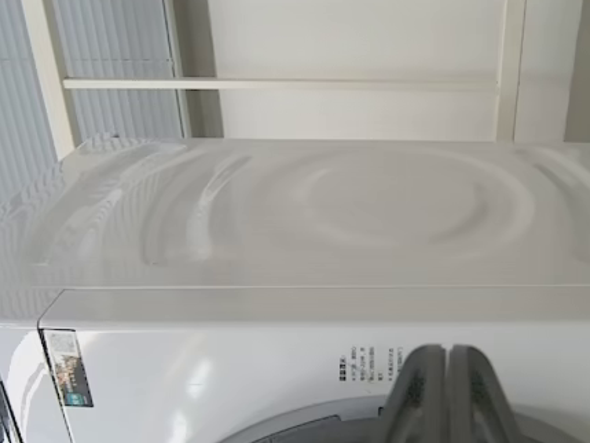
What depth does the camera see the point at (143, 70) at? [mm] 1311 millimetres.
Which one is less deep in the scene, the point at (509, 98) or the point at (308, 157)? The point at (308, 157).
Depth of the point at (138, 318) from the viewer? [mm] 475 millimetres.
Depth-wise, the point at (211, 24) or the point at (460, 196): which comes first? The point at (460, 196).
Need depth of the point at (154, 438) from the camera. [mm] 514 millimetres.
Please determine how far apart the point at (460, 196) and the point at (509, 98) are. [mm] 695 millimetres.
